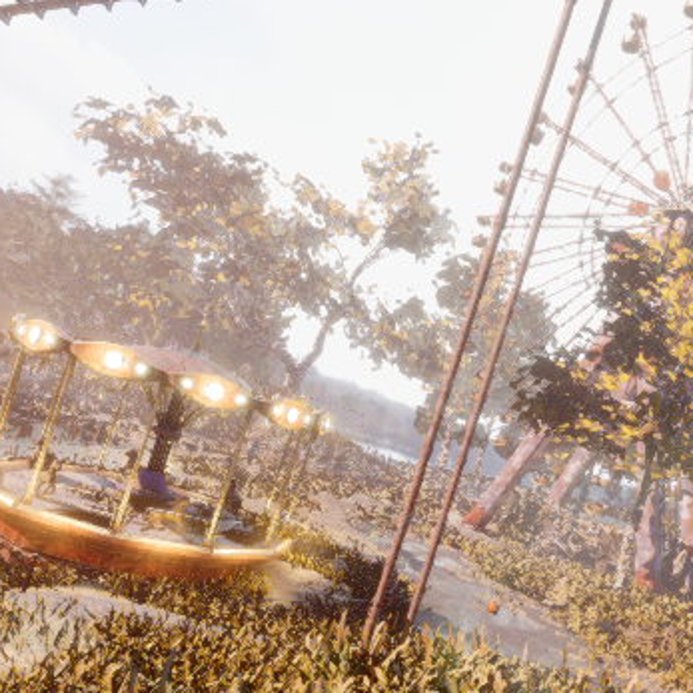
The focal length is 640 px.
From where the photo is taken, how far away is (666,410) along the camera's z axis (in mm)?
23562

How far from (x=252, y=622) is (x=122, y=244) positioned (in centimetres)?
5458

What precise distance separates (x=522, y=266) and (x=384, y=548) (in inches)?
866

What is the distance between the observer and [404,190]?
7387 centimetres

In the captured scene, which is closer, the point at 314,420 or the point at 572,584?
the point at 314,420

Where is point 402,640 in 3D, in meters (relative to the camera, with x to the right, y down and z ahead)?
(0.95, 4.97, 10.12)

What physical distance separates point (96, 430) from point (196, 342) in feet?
73.1

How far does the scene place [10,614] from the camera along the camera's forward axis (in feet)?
29.4

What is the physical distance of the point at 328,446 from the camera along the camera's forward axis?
2566 inches

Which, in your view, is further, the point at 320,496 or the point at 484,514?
the point at 484,514

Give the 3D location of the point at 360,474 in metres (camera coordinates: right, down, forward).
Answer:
(1.75, 13.18, 63.40)

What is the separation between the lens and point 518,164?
1085 centimetres

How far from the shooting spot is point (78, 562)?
46.9 feet

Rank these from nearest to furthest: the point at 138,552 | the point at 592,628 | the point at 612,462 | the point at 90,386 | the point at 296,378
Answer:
1. the point at 138,552
2. the point at 592,628
3. the point at 612,462
4. the point at 90,386
5. the point at 296,378

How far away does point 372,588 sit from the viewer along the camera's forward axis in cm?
1762

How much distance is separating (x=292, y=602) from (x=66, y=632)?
5801 millimetres

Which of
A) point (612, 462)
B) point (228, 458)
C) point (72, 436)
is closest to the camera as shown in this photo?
point (72, 436)

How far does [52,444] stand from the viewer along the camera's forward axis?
3187 cm

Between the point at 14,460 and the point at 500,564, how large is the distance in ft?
78.9

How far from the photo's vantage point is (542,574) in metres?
29.9

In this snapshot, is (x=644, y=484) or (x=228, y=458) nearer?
(x=644, y=484)

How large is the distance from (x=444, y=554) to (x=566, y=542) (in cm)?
1278

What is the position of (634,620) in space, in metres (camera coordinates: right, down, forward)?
(12.36, 11.80, 24.42)
